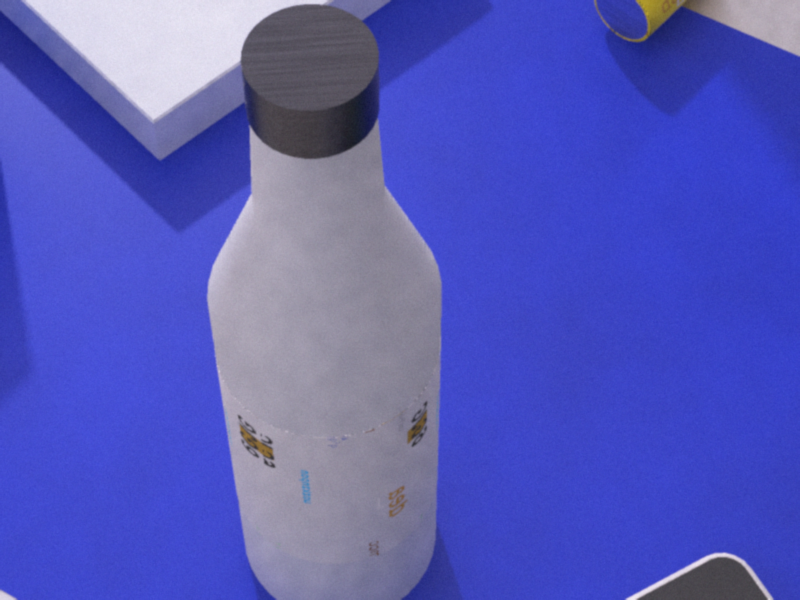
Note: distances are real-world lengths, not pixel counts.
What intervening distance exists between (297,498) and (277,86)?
0.505 ft

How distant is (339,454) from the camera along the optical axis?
0.523m

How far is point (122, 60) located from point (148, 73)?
1.1 cm

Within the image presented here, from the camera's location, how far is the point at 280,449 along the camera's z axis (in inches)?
20.68

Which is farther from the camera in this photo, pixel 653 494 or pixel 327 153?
pixel 653 494

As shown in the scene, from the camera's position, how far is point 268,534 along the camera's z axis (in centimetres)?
57.7

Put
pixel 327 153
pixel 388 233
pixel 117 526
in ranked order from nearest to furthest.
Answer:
pixel 327 153
pixel 388 233
pixel 117 526

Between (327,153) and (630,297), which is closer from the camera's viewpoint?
(327,153)

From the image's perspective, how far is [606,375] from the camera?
25.91 inches

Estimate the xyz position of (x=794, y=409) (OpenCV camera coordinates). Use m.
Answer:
(0.128, 0.036, 0.651)

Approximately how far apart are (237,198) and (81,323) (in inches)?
2.82

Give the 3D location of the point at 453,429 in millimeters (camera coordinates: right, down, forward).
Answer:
(17, 42, 647)

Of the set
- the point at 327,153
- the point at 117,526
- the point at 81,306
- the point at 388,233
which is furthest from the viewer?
the point at 81,306

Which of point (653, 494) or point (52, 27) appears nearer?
point (653, 494)

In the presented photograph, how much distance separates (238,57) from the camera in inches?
27.66

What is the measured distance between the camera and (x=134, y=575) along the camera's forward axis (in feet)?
2.033

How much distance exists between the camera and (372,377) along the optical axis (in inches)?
19.52

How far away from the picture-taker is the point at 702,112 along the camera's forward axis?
0.717 m

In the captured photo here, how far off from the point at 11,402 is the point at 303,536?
0.137 m

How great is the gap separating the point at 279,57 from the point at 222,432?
23.6 cm

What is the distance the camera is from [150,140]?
0.700 m

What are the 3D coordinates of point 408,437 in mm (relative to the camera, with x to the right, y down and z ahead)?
(2, 37, 533)

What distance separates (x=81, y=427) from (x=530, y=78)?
0.685 ft
